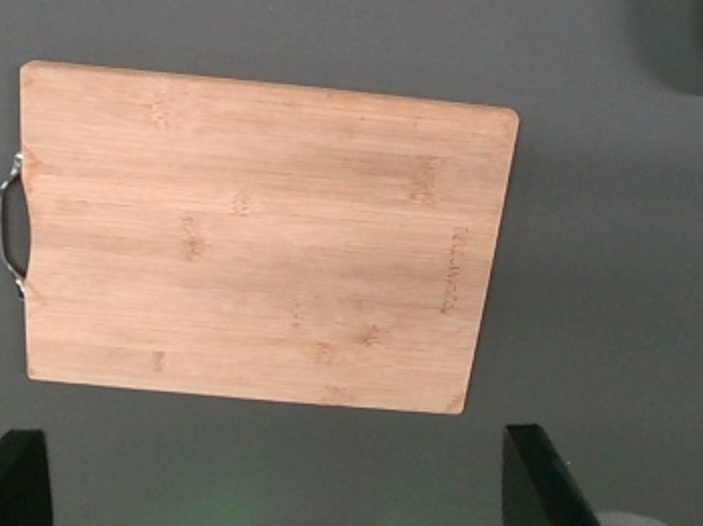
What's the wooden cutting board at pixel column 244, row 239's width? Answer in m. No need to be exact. About 0.33 metres.
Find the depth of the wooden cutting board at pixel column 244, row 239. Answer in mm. Close to 549 millimetres.
